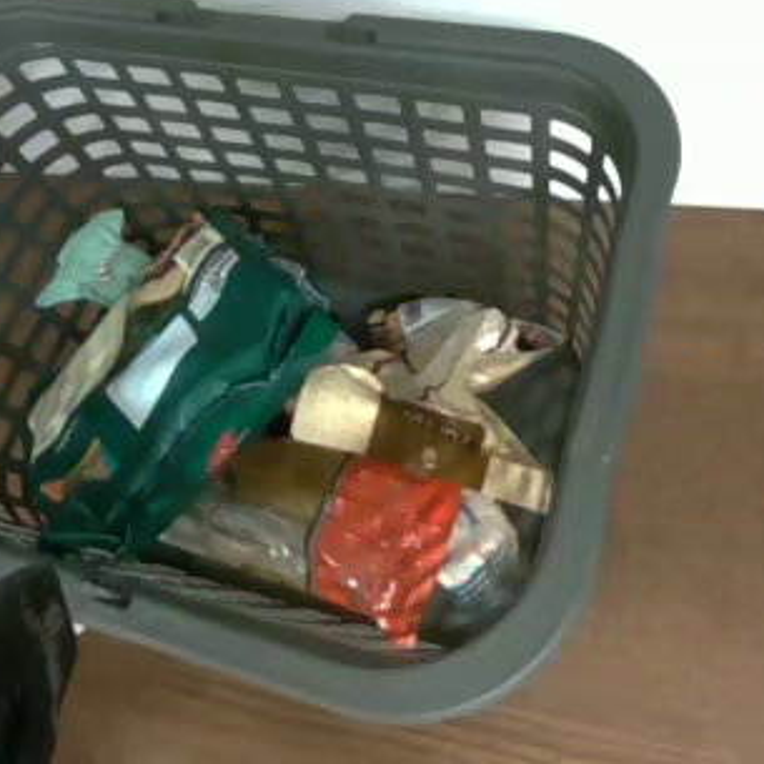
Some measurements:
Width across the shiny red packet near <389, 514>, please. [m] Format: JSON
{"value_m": 0.072}
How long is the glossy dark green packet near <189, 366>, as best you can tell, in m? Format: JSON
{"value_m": 0.197}
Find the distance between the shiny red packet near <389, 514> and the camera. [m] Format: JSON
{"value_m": 0.453}
